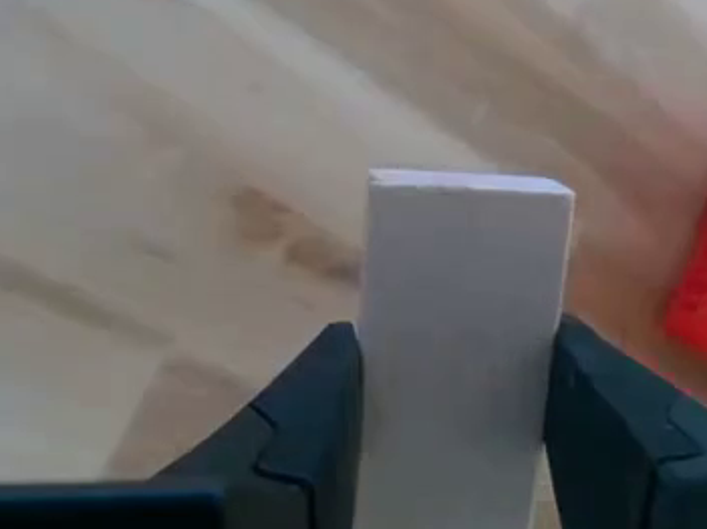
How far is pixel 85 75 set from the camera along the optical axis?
0.165m

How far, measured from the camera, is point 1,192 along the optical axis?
162 mm

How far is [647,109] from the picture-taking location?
225 millimetres

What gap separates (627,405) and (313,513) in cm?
3.7

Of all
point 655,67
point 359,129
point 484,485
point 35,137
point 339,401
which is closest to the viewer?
point 339,401

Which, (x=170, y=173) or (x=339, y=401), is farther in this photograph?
(x=170, y=173)

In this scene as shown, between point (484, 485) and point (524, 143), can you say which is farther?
point (524, 143)

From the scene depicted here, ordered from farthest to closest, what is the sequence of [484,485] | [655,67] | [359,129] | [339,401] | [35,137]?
[655,67]
[359,129]
[35,137]
[484,485]
[339,401]

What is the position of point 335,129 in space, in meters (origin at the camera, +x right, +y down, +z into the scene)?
(-0.005, -0.039, 0.188)

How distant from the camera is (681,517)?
53 millimetres

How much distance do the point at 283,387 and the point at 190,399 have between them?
11.1cm

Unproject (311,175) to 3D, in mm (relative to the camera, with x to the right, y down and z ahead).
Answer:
(-12, -25, 187)

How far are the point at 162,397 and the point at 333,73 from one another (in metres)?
0.101

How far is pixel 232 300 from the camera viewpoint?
0.184m

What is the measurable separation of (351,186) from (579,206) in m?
0.082

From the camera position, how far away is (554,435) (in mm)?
80

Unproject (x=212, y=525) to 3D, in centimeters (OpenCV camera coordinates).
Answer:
(-0.8, 1.5, 3.9)

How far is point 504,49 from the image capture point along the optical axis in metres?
0.203

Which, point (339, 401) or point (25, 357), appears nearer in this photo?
point (339, 401)

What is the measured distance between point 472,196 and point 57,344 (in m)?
0.126

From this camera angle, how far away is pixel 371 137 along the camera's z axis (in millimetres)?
192

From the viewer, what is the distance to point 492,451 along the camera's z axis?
0.100 metres

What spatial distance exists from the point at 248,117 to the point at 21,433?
3.94 inches
